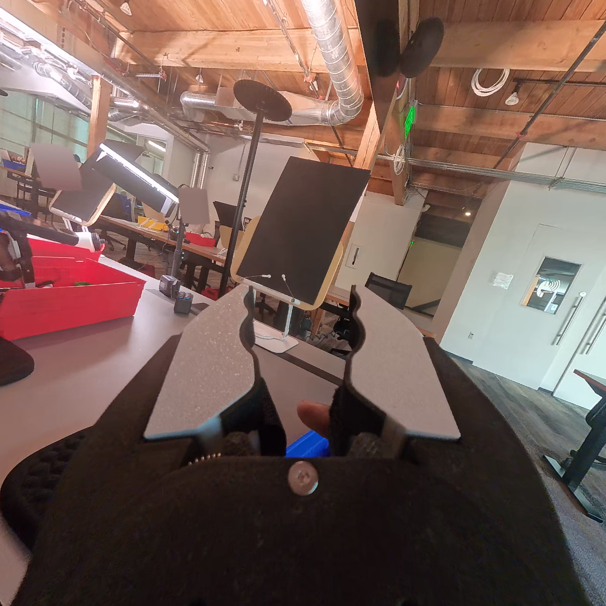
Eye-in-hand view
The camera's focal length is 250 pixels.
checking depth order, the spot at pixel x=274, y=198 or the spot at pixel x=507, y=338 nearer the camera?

The spot at pixel x=274, y=198 is closest.

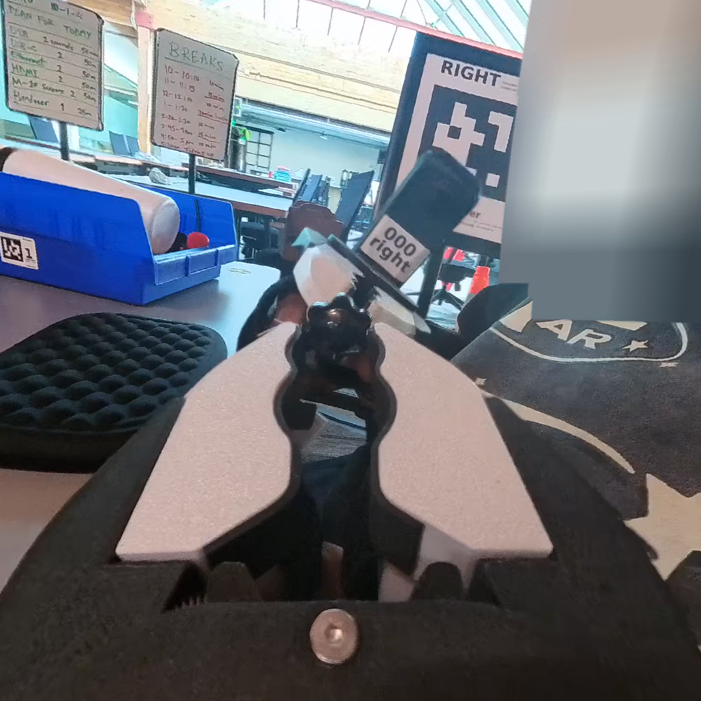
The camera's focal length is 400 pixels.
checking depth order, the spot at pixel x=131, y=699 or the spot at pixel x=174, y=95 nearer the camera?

The spot at pixel x=131, y=699 is closest.

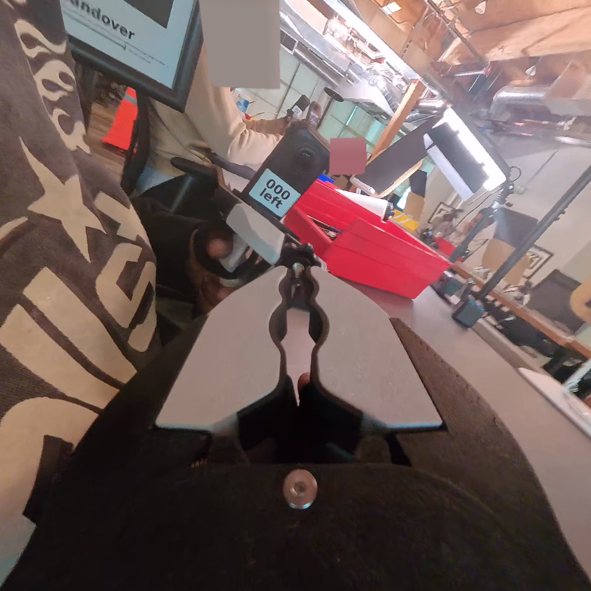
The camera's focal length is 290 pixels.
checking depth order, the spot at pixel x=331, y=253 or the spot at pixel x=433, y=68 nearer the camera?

The spot at pixel x=331, y=253 is closest.

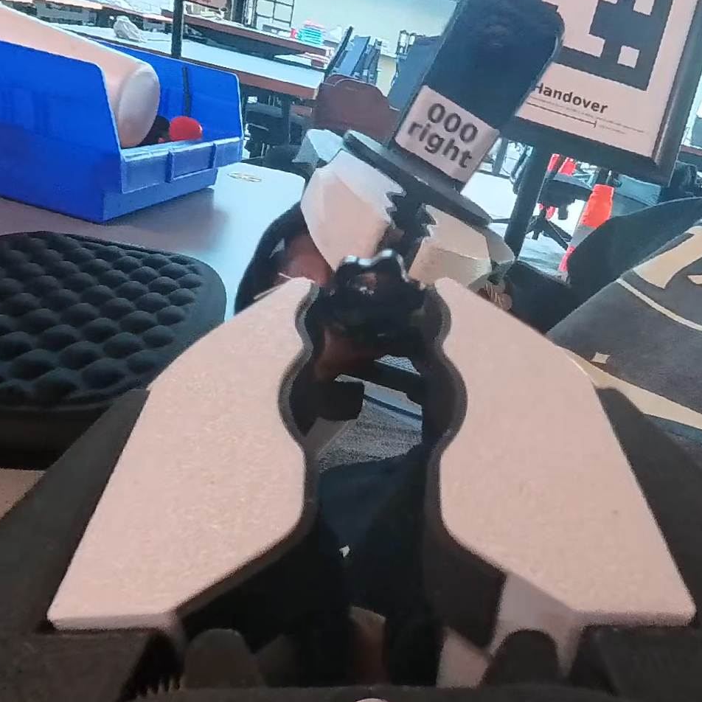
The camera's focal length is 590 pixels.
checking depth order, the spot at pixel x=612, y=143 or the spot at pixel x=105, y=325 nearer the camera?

The spot at pixel x=105, y=325 is closest.

